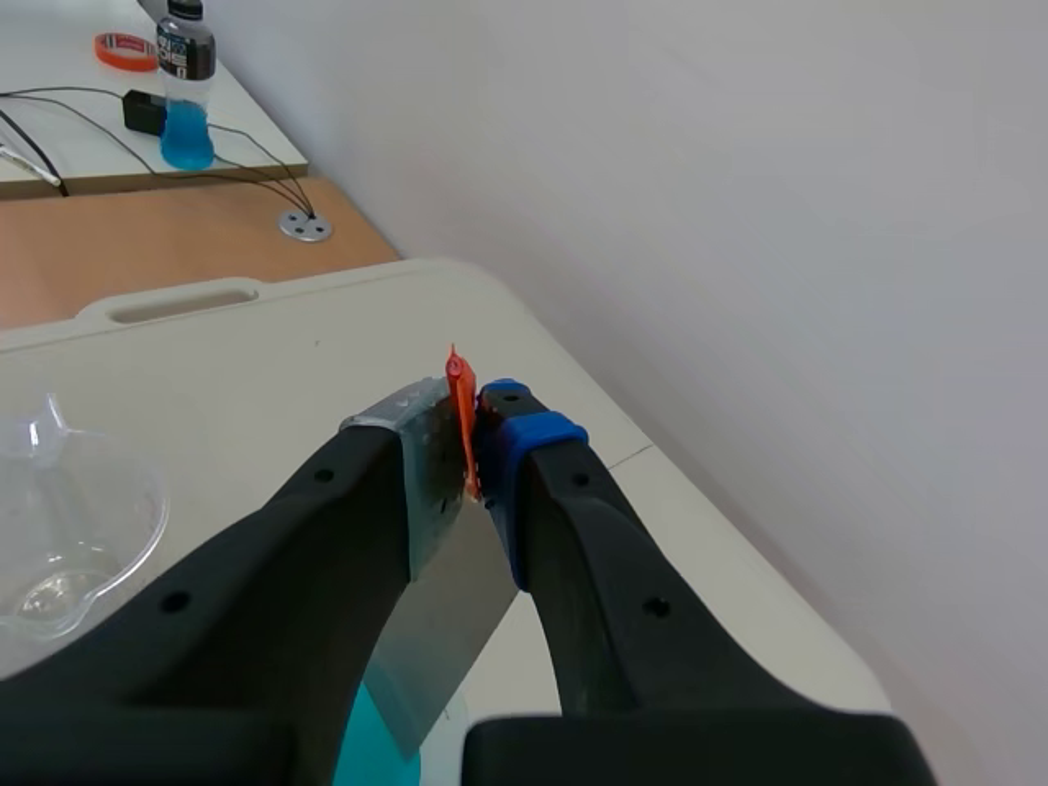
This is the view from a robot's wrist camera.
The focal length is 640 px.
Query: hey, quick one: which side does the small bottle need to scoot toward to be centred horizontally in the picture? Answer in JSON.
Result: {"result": "right"}
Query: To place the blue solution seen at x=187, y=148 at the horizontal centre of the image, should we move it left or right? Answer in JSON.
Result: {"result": "right"}
